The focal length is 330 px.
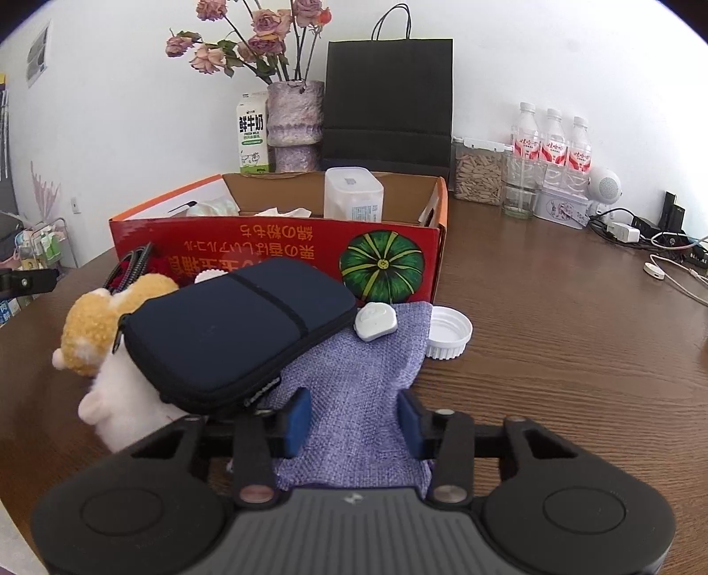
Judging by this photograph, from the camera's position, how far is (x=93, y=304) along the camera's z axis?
0.523 feet

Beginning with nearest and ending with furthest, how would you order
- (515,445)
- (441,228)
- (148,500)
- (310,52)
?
(148,500), (515,445), (441,228), (310,52)

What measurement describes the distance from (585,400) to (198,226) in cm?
31.0

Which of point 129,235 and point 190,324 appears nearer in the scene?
point 190,324

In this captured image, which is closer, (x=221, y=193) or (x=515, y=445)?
(x=515, y=445)

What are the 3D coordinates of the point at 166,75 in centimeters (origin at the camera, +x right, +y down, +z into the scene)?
(-57.7, -74.7, 67.2)

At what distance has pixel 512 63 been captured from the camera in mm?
468

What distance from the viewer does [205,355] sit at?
12.1 cm

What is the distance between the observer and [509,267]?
325mm

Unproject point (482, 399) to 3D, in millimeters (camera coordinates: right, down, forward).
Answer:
(73, 46, 175)

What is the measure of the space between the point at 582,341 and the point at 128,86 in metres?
1.359

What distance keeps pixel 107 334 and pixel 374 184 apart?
22.4cm

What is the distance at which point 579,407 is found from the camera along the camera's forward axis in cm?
16.3

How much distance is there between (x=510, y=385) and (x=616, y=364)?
106 mm

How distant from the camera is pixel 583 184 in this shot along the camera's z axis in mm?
518

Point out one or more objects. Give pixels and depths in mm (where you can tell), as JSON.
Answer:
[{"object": "yellow-and-white plush toy", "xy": [102, 352]}, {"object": "navy zippered soft case", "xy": [235, 327], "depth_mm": 140}, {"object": "purple woven fabric pouch", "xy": [367, 376], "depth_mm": 161}]

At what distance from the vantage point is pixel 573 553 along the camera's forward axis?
0.034 m

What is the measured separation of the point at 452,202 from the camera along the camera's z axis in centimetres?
56.2
